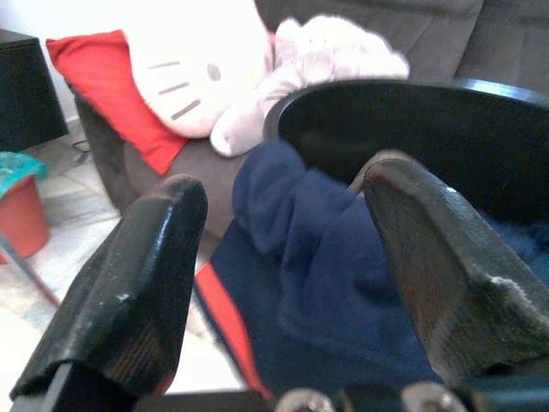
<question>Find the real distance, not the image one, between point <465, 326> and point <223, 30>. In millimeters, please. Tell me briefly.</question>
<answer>I'd say 788 mm.</answer>
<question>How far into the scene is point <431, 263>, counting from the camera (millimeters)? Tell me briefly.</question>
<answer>Maybe 68 mm.</answer>
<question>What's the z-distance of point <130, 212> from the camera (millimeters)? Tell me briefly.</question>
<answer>Its depth is about 72 mm.</answer>
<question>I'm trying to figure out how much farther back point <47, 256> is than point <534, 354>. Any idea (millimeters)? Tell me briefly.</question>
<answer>I'd say 841 mm.</answer>
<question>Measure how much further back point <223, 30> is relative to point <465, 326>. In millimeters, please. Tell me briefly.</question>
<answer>672 mm, approximately.</answer>
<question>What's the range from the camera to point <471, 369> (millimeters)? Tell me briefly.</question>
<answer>About 64 mm.</answer>
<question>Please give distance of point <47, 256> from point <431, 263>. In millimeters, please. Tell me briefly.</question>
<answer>That's roughly 1040 mm.</answer>
